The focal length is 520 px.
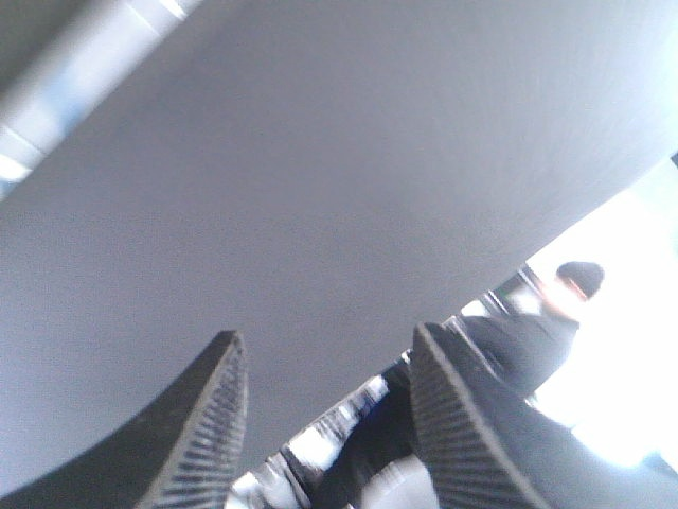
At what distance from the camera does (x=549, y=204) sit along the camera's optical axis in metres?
0.370

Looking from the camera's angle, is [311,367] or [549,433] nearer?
[549,433]

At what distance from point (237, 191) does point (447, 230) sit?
145 mm

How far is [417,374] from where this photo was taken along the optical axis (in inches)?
4.56

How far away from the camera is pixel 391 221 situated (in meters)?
0.339

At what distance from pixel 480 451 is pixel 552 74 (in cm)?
29.6

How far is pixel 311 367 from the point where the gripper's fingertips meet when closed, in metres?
0.267

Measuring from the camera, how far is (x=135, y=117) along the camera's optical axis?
0.285 metres

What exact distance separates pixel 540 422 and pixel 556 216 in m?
0.330

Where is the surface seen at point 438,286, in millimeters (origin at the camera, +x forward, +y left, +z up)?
(372, -79, -40)

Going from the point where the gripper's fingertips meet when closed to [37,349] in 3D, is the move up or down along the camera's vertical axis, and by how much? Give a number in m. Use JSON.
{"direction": "down", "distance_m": 0.044}

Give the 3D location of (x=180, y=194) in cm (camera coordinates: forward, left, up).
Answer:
(30.0, 8.4, 2.1)

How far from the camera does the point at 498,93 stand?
1.027ft

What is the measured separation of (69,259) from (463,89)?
0.825 ft

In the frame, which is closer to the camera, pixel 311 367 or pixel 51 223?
pixel 51 223

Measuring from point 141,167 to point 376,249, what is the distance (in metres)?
0.154

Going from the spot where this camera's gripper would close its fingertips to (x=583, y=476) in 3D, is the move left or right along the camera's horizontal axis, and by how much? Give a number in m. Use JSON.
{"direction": "right", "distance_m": 0.030}

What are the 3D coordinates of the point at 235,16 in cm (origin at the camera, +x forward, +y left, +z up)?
(27.1, 4.7, 11.1)

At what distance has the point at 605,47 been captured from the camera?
32.1cm

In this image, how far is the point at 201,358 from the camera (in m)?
0.100

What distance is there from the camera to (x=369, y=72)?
29.2 centimetres

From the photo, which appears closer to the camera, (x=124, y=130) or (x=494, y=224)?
(x=124, y=130)

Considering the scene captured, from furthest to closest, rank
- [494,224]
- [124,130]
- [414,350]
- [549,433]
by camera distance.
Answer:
[494,224] > [124,130] > [414,350] > [549,433]

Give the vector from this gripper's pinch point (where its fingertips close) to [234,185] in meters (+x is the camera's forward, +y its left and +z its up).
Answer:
(0.180, 0.053, 0.057)

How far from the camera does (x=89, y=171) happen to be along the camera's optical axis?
292 mm

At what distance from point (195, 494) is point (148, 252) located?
0.799 ft

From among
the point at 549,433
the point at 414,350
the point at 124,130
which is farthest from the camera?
the point at 124,130
